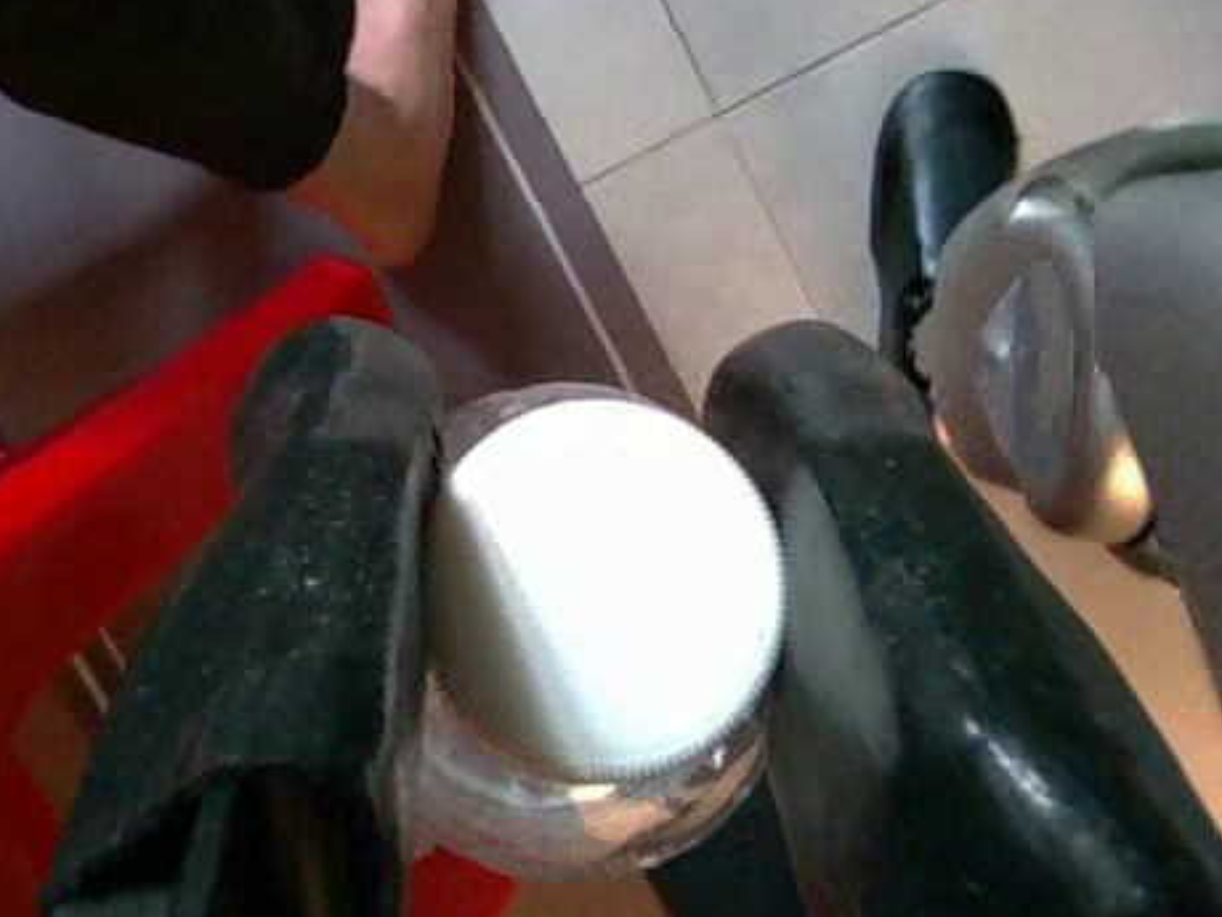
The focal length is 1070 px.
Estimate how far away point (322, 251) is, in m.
0.679
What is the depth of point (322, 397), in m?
0.081
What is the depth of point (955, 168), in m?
0.565
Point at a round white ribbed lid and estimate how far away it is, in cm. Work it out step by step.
Location: (601, 596)
Edge pixels: (604, 400), (604, 780)
Span in the image = 780 - 400 = 380 px
True span: about 2.6 cm
Distance from the camera = focal length * true span / span in the image = 1070 * 2.6 / 380 = 7.3 cm
